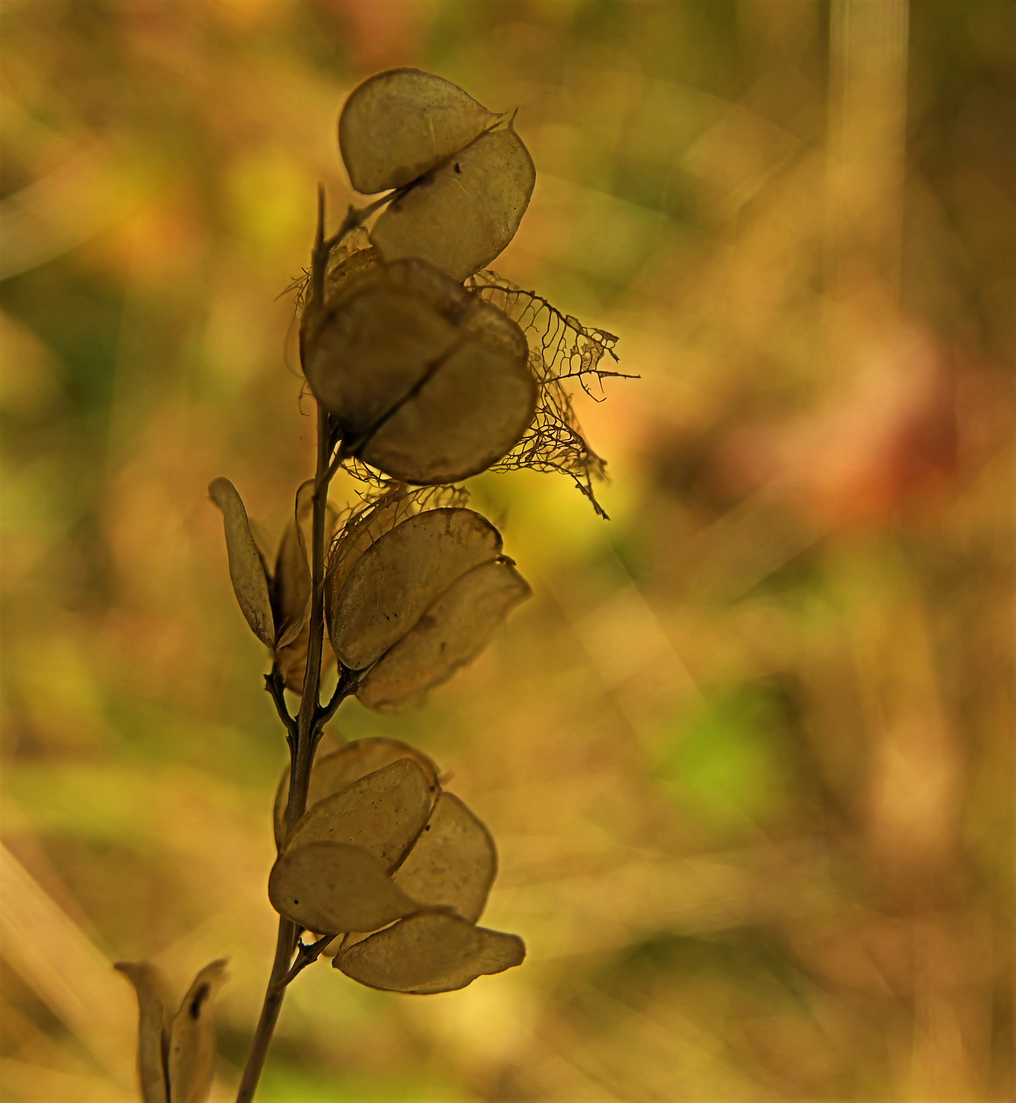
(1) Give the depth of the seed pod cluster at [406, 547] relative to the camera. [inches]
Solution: About 2.9 in
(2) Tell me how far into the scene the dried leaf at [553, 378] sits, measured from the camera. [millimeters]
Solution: About 76 mm
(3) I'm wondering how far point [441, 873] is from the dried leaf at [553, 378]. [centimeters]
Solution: About 2.6 cm
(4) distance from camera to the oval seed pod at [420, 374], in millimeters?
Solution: About 65 mm
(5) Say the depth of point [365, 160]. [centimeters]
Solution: About 7.0 cm
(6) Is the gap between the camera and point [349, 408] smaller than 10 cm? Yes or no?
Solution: Yes
